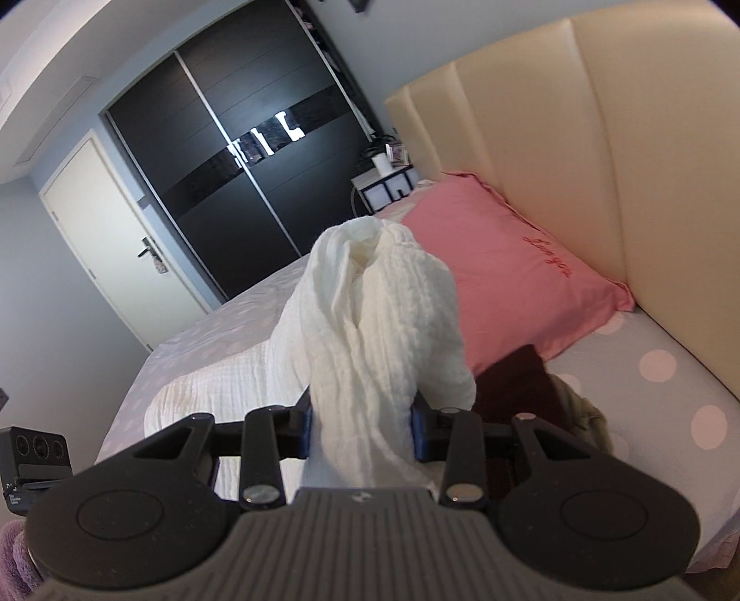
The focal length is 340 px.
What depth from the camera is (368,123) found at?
231.3cm

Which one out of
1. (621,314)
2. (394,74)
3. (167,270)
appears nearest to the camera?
(621,314)

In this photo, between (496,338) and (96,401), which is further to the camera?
(96,401)

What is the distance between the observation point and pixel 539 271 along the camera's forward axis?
615 mm

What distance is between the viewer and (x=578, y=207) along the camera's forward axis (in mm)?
579

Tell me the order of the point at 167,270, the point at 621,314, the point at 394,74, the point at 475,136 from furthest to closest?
the point at 167,270, the point at 394,74, the point at 475,136, the point at 621,314

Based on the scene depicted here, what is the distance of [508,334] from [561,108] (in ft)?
1.389

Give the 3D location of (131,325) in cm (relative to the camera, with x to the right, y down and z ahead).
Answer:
(-219.6, 12.9, 271.0)

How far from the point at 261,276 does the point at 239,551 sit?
2858 mm

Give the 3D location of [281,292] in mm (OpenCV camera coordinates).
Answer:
(-376, -86, 1527)

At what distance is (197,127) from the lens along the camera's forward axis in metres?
2.126

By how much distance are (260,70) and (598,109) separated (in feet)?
8.064

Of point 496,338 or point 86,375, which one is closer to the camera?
point 496,338

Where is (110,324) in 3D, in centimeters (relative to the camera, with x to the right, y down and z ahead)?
(-226.4, 11.8, 246.6)

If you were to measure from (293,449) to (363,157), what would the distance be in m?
2.418

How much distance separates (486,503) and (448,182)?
107.6 centimetres

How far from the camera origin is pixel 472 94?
0.716 metres

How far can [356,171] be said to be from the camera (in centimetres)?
225.8

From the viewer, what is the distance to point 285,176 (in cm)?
241.9

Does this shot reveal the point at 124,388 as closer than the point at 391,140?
No

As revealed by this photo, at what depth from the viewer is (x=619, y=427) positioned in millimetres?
407

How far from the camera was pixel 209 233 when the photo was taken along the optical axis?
8.305 feet

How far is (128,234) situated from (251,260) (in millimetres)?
1117
